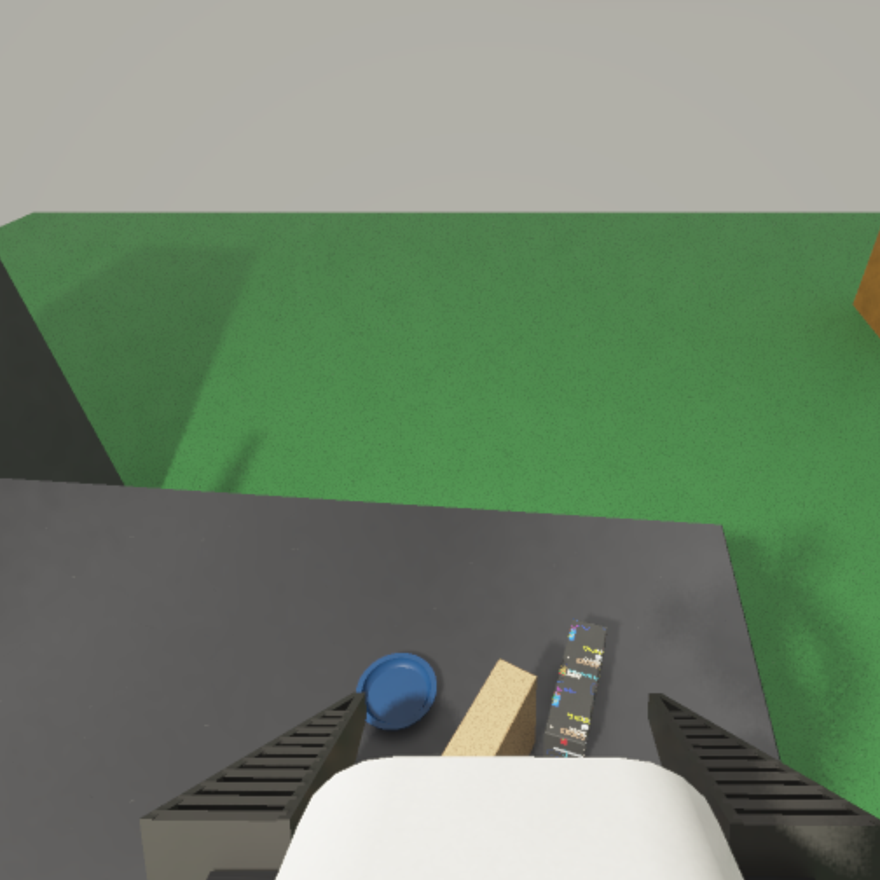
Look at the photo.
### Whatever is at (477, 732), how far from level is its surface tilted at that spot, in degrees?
Around 0°.

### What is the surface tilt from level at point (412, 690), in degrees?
Around 0°.

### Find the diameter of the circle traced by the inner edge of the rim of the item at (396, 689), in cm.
Around 5.7 cm.

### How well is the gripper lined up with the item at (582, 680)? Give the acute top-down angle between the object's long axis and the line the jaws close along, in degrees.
Around 73°.

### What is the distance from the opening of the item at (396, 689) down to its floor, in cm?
Around 0.8 cm.

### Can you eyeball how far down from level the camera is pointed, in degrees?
Around 38°.

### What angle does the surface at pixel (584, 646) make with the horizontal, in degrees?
Around 0°.

